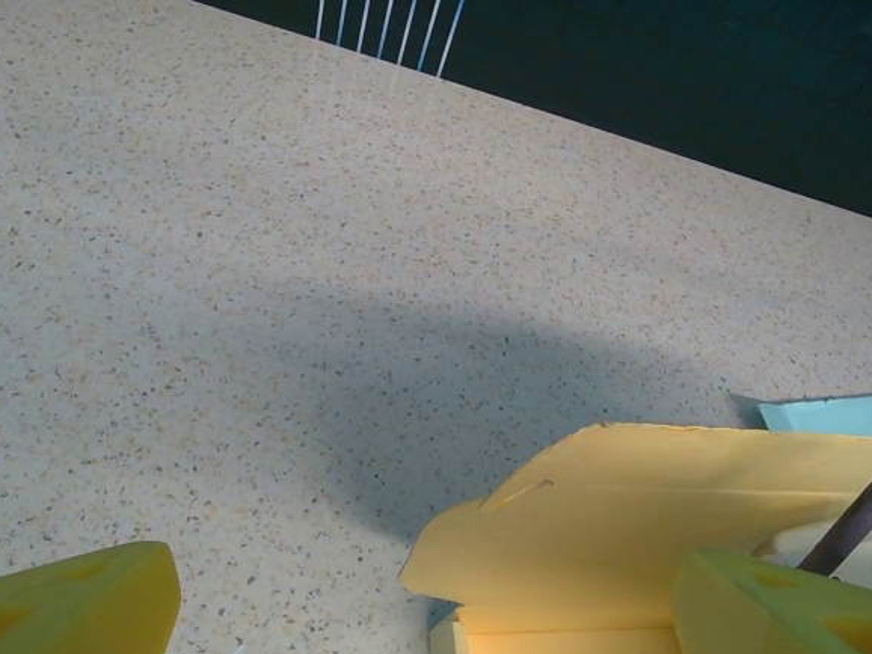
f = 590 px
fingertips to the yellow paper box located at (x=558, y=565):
5.8 in.
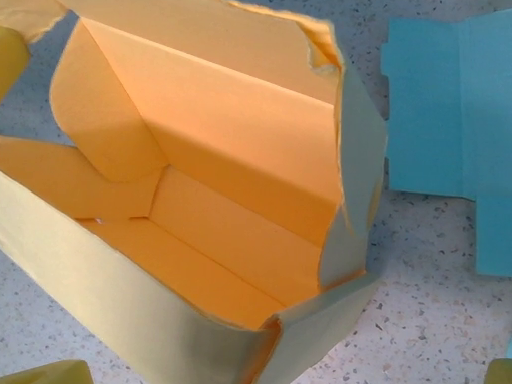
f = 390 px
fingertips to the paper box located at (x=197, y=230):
5.8 in.
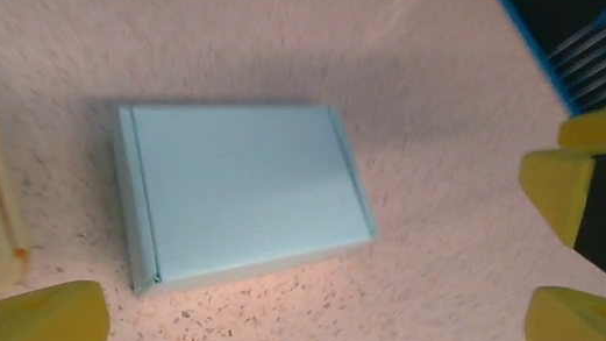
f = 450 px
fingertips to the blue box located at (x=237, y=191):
7.2 in.
